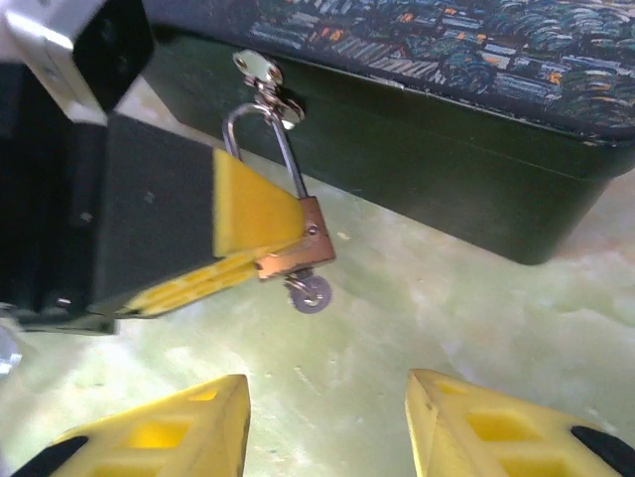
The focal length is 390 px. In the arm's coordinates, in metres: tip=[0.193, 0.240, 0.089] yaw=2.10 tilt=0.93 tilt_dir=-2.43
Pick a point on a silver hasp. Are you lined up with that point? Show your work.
Silver hasp: pixel (261, 78)
Where the gripper would land if lowered straight down: (373, 409)
Offset right in the image: about -0.023 m
Offset up in the image: about 0.114 m
Image right, in the arm's axes = (cos(yaw), sin(yaw)) = (cos(2.10), sin(2.10)) = (-0.505, 0.863)
Image up, in the arm's axes = (-sin(yaw), cos(yaw)) = (-0.863, -0.505)
Move = offset right * image right + offset up * image up = -0.023 * (-0.505, 0.863) + 0.114 * (-0.863, -0.505) = (-0.087, -0.077) m
Target = tip + move = (0.193, 0.240) + (-0.087, -0.077) = (0.106, 0.163) m
Distance to move = sqrt((-0.087)^2 + (-0.077)^2) = 0.116 m
Lined up (within 0.02 m)? 0.116 >= 0.02, so no
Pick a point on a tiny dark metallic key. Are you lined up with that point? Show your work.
Tiny dark metallic key: pixel (311, 294)
Where the gripper would land if lowered straight down: (373, 409)
Offset right in the image: about -0.015 m
Offset up in the image: about 0.039 m
Image right, in the arm's axes = (cos(yaw), sin(yaw)) = (cos(2.10), sin(2.10)) = (-0.505, 0.863)
Image up, in the arm's axes = (-sin(yaw), cos(yaw)) = (-0.863, -0.505)
Move = offset right * image right + offset up * image up = -0.015 * (-0.505, 0.863) + 0.039 * (-0.863, -0.505) = (-0.026, -0.033) m
Target = tip + move = (0.193, 0.240) + (-0.026, -0.033) = (0.167, 0.207) m
Distance to move = sqrt((-0.026)^2 + (-0.033)^2) = 0.042 m
Lined up (within 0.02 m)? 0.042 >= 0.02, so no
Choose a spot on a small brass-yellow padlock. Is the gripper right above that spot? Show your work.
Small brass-yellow padlock: pixel (301, 247)
Where the gripper would land if lowered straight down: (373, 409)
Offset right in the image: about -0.015 m
Offset up in the image: about 0.052 m
Image right, in the arm's axes = (cos(yaw), sin(yaw)) = (cos(2.10), sin(2.10)) = (-0.505, 0.863)
Image up, in the arm's axes = (-sin(yaw), cos(yaw)) = (-0.863, -0.505)
Move = offset right * image right + offset up * image up = -0.015 * (-0.505, 0.863) + 0.052 * (-0.863, -0.505) = (-0.037, -0.039) m
Target = tip + move = (0.193, 0.240) + (-0.037, -0.039) = (0.156, 0.201) m
Distance to move = sqrt((-0.037)^2 + (-0.039)^2) = 0.054 m
Lined up (within 0.02 m)? 0.054 >= 0.02, so no
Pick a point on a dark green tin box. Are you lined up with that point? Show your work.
Dark green tin box: pixel (446, 170)
Where the gripper would land if lowered straight down: (373, 409)
Offset right in the image: about 0.040 m
Offset up in the image: about 0.076 m
Image right, in the arm's axes = (cos(yaw), sin(yaw)) = (cos(2.10), sin(2.10)) = (-0.505, 0.863)
Image up, in the arm's axes = (-sin(yaw), cos(yaw)) = (-0.863, -0.505)
Move = offset right * image right + offset up * image up = 0.040 * (-0.505, 0.863) + 0.076 * (-0.863, -0.505) = (-0.086, -0.004) m
Target = tip + move = (0.193, 0.240) + (-0.086, -0.004) = (0.107, 0.236) m
Distance to move = sqrt((-0.086)^2 + (-0.004)^2) = 0.086 m
Lined up (within 0.02 m)? 0.086 >= 0.02, so no
